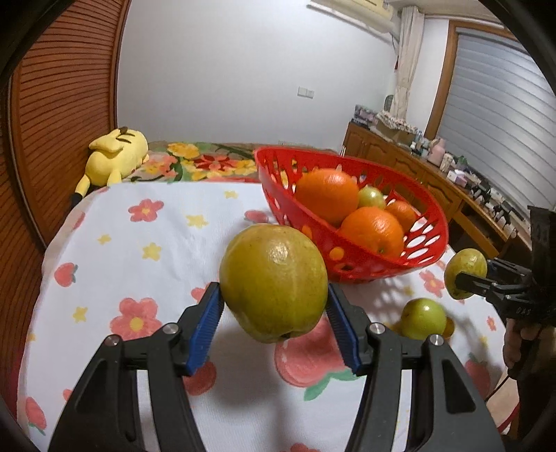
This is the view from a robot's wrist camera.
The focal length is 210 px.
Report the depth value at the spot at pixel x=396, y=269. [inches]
6 inches
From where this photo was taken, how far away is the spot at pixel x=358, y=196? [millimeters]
264 millimeters
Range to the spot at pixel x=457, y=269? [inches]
7 inches
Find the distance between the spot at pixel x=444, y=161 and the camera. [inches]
50 inches
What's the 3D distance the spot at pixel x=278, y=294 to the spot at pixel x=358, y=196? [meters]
0.22 meters
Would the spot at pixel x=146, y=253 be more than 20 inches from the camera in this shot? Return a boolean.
false
